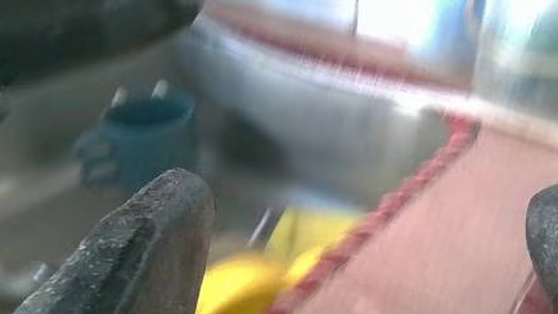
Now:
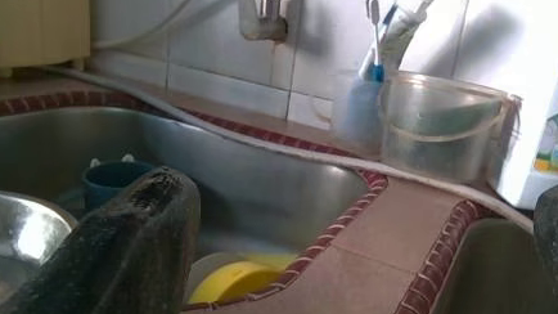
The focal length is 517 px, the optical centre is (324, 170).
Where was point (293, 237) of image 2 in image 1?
[359, 189]
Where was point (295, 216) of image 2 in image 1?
[359, 164]
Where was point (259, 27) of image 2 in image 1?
out of view
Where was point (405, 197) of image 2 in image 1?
[503, 160]
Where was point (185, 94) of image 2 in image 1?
[235, 0]
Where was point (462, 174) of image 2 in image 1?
out of view
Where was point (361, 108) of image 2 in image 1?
[449, 12]
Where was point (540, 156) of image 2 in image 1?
out of view
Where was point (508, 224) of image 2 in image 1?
out of view
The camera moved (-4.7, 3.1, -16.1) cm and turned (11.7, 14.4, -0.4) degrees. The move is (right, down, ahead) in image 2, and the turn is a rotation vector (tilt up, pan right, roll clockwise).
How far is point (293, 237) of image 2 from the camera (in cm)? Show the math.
Match in image 1: (359, 189)
Lens distortion: small
Corrected for the turn = (359, 189) rotated by (-11.7, -14.4, 0.4) degrees = (226, 299)
Parallax in x = 226 - 293 = -67 px
Pixels from centre = 226 - 324 = -98 px
Depth = (focal length * move right - pixels from centre * move ahead) / parallax = (517 * (-4.7) - (-98) * (-16.1)) / (-67) = (-2429.9 - 1577.8) / (-67) = -4007.7 / (-67) = 59.8 cm
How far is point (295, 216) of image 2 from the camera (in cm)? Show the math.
Match in image 1: (359, 164)
Lens distortion: small
Corrected for the turn = (359, 164) rotated by (-11.7, -14.4, 0.4) degrees = (227, 272)
Parallax in x = 227 - 295 = -68 px
Pixels from centre = 227 - 324 = -97 px
Depth = (focal length * move right - pixels from centre * move ahead) / parallax = (517 * (-4.7) - (-97) * (-16.1)) / (-68) = (-2429.9 - 1561.7) / (-68) = -3991.6 / (-68) = 58.7 cm
